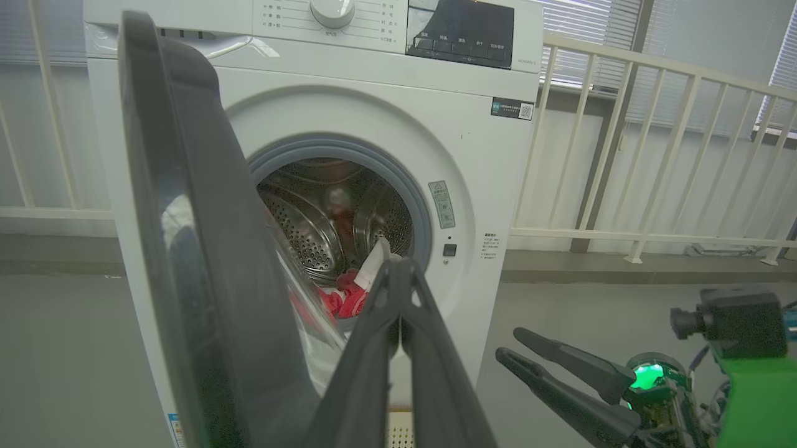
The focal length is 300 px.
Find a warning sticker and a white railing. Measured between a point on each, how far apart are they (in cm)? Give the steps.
Warning sticker: pixel (438, 187), depth ≈ 47.5 cm
White railing: pixel (698, 73), depth ≈ 122.0 cm
Difference in the image plane ≈ 138.7 cm
Depth difference = 122.0 - 47.5 = 74.5 cm
Straight-line distance = √(difference in the image plane² + depth difference²) = √(138.7² + 74.5²) = 157.4 cm
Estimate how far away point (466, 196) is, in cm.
47.4
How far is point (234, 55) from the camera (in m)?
0.361
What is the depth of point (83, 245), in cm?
120.3
